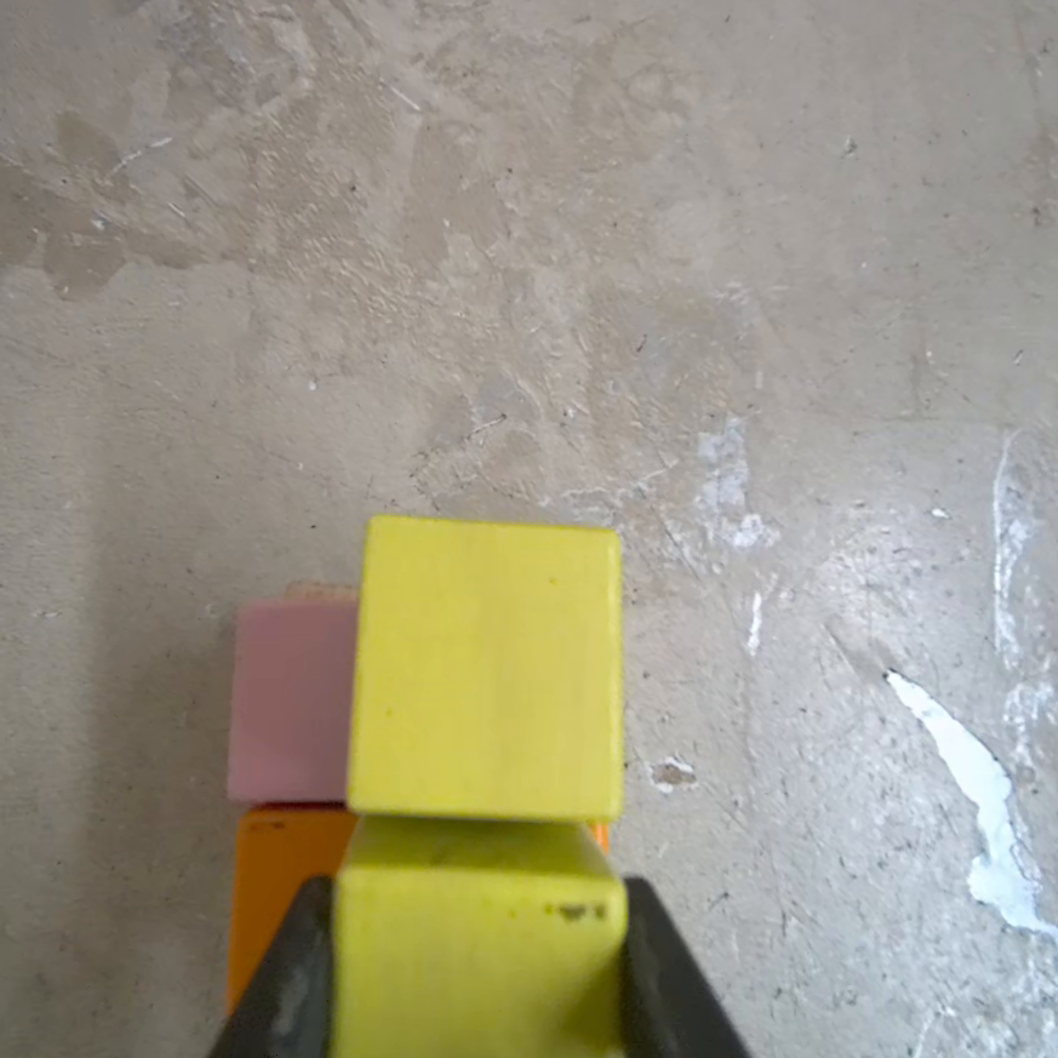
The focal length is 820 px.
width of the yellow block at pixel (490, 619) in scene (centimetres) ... 2.9
